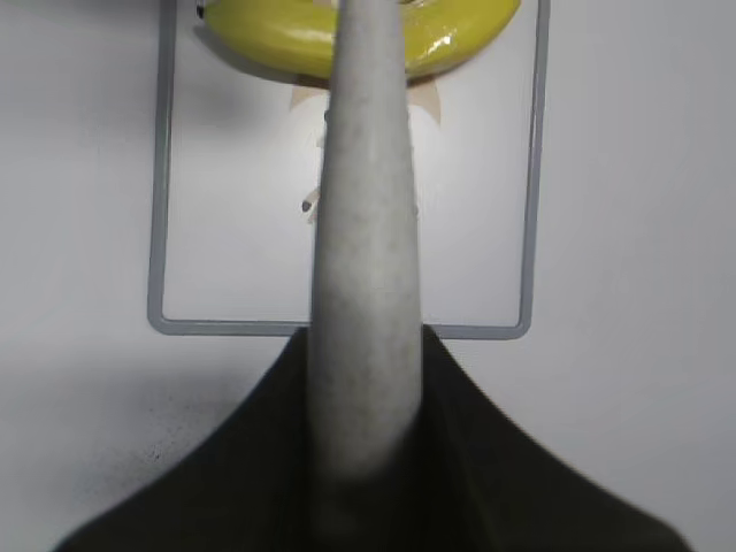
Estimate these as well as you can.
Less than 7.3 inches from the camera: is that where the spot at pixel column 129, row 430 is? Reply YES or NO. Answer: NO
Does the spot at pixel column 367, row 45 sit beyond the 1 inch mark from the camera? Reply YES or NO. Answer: YES
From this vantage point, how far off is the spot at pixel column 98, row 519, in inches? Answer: It's 2.4 inches away.
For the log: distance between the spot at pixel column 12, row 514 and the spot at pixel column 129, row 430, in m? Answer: I get 0.072 meters.
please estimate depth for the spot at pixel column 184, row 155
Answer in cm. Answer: That's 30.6 centimeters.
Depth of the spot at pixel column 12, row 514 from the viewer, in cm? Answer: That's 29.8 centimeters.
